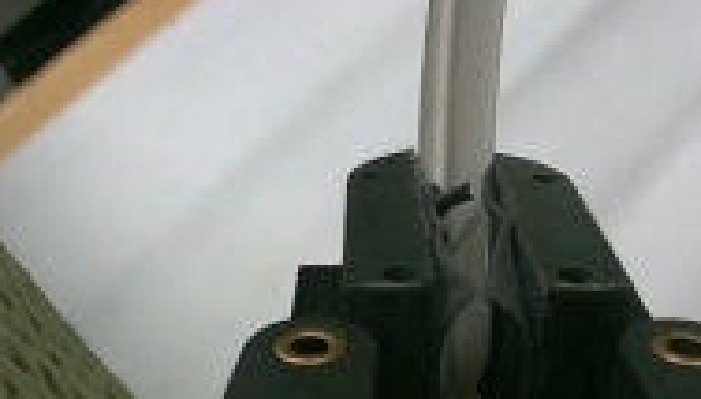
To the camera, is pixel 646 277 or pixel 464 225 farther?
pixel 646 277

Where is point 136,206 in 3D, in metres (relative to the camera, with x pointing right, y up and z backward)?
(-0.090, -0.004, -0.350)

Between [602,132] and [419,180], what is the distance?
0.187 meters

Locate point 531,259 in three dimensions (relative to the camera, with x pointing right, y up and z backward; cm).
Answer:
(2.0, -0.7, -8.7)

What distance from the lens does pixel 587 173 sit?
10.44 inches

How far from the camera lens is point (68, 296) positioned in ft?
1.060

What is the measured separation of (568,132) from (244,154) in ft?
0.447

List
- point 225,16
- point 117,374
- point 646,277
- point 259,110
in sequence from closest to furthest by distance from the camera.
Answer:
point 646,277 → point 117,374 → point 259,110 → point 225,16

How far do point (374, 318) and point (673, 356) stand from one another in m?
0.029

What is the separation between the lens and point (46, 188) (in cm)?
38.6

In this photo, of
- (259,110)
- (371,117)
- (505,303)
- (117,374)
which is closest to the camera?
(505,303)

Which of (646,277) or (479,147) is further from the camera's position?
(646,277)

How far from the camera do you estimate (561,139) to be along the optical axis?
11.07 inches

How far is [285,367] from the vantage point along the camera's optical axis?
0.244 feet

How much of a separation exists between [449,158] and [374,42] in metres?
0.266

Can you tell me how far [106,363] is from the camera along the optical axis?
0.288 m

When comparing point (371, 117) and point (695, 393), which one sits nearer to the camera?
point (695, 393)

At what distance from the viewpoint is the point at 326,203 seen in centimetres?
30.5

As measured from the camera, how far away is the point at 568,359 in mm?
82

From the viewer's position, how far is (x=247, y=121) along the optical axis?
362 millimetres

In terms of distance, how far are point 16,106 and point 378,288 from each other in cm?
45.6

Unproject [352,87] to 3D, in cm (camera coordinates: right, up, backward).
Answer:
(0.2, 4.7, -35.0)

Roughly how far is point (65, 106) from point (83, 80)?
0.88 inches
